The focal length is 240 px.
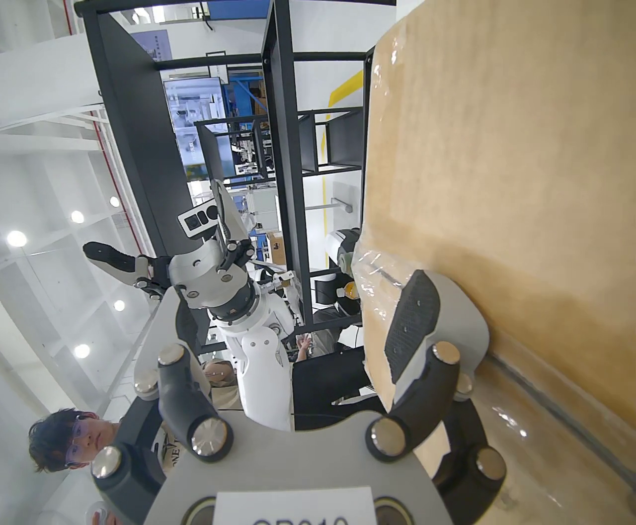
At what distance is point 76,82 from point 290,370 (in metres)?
3.193

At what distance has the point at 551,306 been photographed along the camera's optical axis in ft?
0.204

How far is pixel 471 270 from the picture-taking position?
0.280 feet

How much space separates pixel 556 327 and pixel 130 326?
5.090 metres

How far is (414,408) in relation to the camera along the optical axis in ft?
0.204

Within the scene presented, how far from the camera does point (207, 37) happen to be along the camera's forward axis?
7.490ft

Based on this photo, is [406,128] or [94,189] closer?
[406,128]

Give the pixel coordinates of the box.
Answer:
[498,174]

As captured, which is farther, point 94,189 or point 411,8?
point 94,189

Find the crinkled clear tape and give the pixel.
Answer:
(377, 284)

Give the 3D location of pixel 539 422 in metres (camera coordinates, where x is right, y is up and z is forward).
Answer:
(0.070, -0.050, 0.069)

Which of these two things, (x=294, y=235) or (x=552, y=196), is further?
(x=294, y=235)

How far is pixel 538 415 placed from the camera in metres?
0.069

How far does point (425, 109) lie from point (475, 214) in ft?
0.153

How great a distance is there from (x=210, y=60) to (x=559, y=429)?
2.809 feet

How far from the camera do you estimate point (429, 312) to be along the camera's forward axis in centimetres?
8.3

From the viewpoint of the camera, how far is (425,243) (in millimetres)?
108

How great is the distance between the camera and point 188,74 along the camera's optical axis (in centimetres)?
228.3

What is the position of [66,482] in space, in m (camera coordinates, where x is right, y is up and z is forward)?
(-2.746, -2.460, 2.315)
